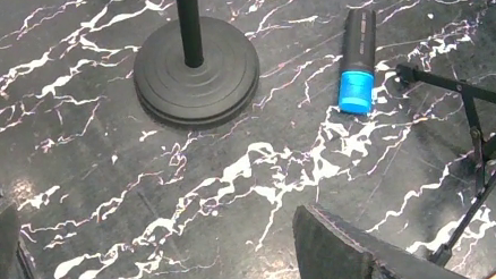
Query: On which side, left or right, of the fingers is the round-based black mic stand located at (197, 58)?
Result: right
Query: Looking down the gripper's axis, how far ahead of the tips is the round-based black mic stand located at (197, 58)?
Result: 243 mm
